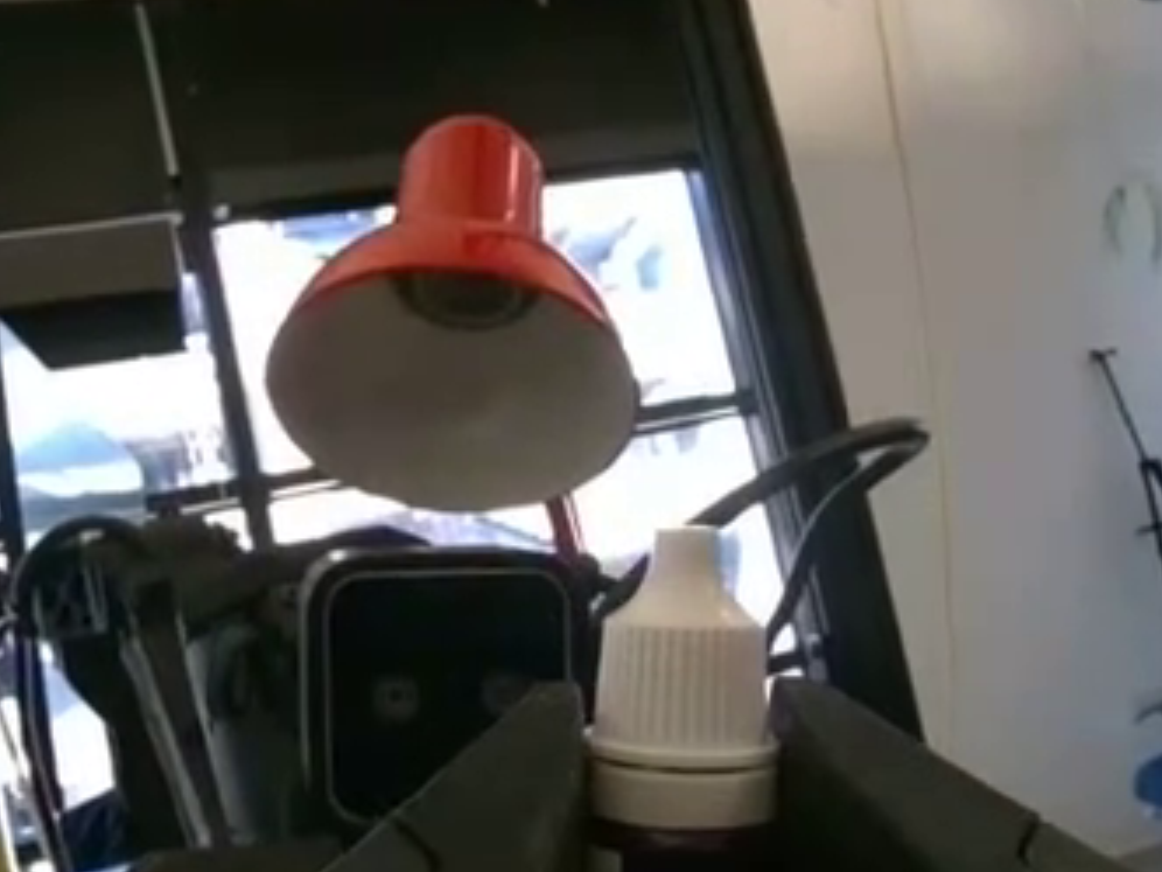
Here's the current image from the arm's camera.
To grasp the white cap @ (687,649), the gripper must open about 0.013 metres.
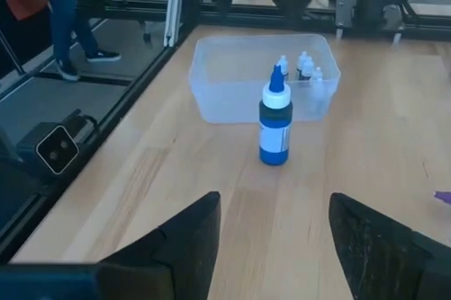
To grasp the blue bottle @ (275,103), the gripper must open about 0.033 metres.
